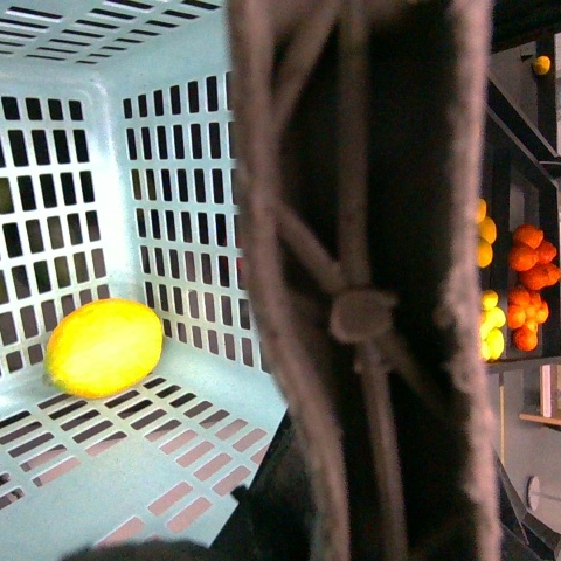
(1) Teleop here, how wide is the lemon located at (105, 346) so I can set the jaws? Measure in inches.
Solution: 2.9 inches
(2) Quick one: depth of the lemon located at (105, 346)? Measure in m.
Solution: 0.299 metres
